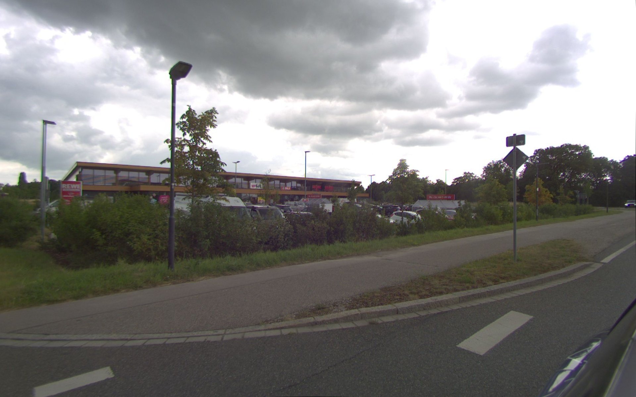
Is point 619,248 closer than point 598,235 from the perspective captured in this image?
Yes

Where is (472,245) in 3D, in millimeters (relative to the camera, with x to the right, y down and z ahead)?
(5355, 1665, 11059)

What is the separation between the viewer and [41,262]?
9.91 metres

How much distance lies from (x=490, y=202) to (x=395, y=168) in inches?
381

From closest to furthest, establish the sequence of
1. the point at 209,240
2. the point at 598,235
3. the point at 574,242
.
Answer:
the point at 209,240, the point at 574,242, the point at 598,235

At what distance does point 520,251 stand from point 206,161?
33.9ft

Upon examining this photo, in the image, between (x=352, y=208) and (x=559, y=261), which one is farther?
(x=352, y=208)

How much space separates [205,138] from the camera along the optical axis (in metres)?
11.9

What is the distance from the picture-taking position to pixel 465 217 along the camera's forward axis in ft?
81.9

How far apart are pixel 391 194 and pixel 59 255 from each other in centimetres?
1630

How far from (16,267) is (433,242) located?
12.2m

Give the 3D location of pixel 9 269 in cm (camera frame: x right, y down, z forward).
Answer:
(-694, 164, 751)

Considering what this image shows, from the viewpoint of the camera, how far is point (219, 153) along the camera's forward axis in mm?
11520

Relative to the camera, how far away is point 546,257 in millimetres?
7668

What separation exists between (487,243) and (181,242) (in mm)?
10369

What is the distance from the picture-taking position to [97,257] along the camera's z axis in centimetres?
957

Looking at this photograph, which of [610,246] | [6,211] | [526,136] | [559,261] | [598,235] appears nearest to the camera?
[559,261]

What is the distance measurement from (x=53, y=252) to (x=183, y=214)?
6.14 metres

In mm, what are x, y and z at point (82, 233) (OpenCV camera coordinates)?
(-7193, 1172, 10217)

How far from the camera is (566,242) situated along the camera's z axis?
10.8 m

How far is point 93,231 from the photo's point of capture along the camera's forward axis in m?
10.4

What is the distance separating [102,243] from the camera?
388 inches

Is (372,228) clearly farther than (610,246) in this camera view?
Yes
